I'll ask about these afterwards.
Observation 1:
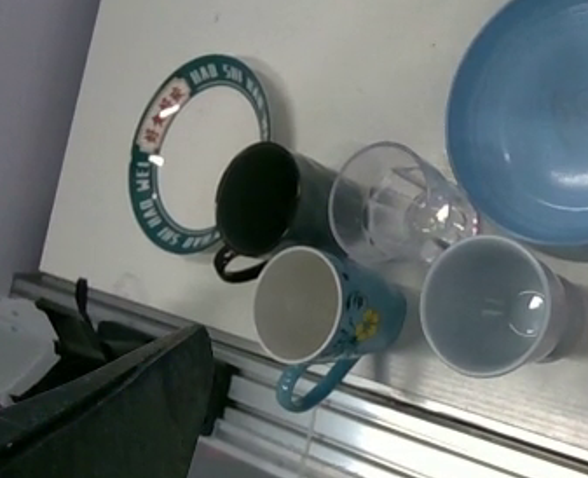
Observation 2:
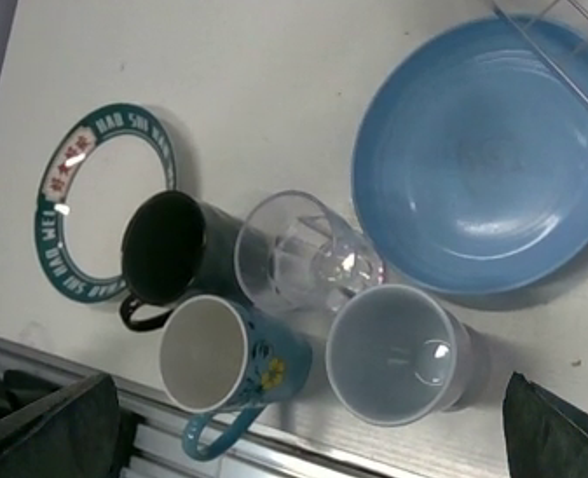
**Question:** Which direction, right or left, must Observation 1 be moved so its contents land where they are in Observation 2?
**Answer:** left

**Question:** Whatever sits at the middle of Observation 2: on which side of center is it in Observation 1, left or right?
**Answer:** right

